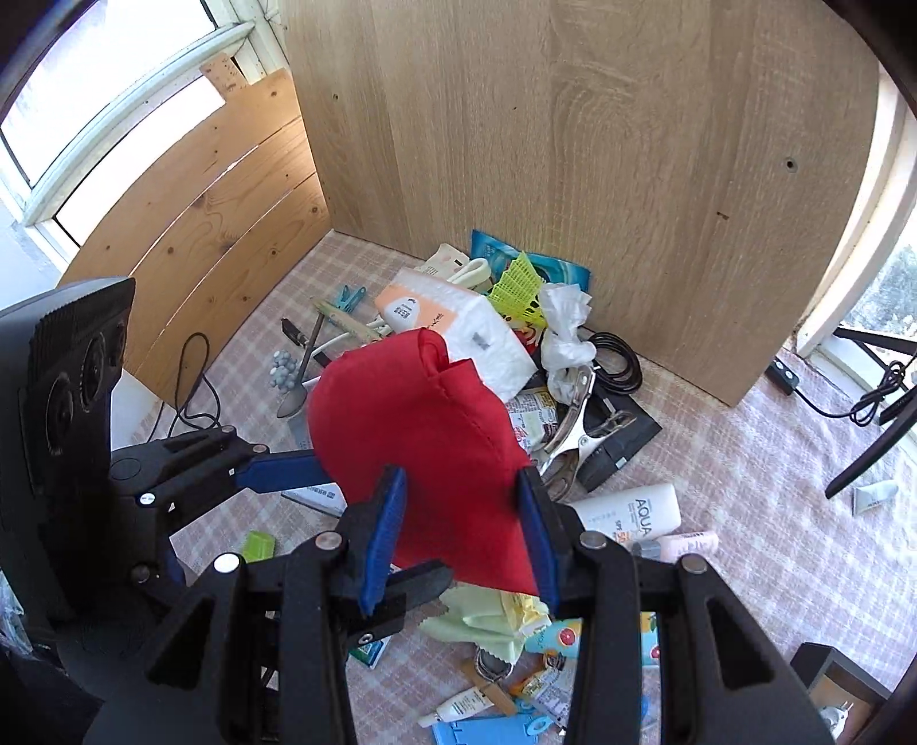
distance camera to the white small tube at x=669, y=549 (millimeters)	191
